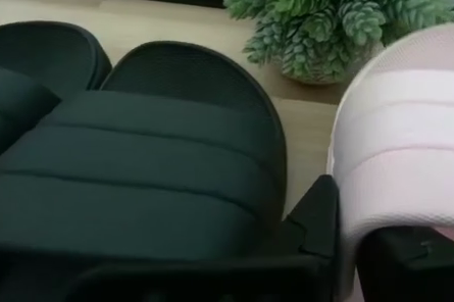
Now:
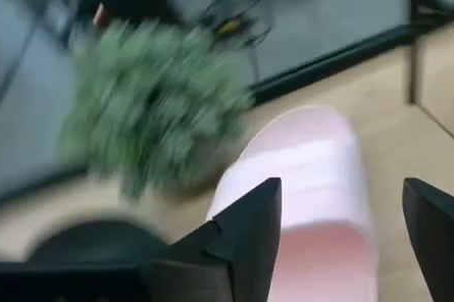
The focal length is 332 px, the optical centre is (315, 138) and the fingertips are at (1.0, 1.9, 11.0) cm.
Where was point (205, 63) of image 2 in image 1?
out of view
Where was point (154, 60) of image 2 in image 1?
out of view
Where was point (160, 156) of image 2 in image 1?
[321, 26]
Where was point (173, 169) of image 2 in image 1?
[323, 50]
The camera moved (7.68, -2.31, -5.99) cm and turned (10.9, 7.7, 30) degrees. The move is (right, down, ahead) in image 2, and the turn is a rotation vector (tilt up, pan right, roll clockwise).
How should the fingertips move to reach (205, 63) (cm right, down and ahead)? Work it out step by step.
In image 1: out of view, so can't triangulate
Depth ≈ 24.9 cm
Right of the camera = (x − centre x) × depth ÷ focal length = (205 − 315) × 24.9 ÷ 332 = -8.2 cm
Down from the camera = (y − centre y) × depth ÷ focal length = (63 − 138) × 24.9 ÷ 332 = -5.6 cm
From the fingertips = (right, down, depth) − fingertips = (-8.2, -5.6, 24.9) − (1.0, 1.9, 11.0) = (-9.2, -7.5, 13.9) cm
Between the fingers? no
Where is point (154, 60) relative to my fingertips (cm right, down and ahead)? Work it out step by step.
In image 1: out of view, so can't triangulate
Depth ≈ 23.2 cm
Right of the camera ≈ -11.4 cm
Down from the camera ≈ -5.5 cm
From the fingertips = (right, down, depth) − fingertips = (-11.4, -5.5, 23.2) − (1.0, 1.9, 11.0) = (-12.4, -7.4, 12.2) cm
Between the fingers? no
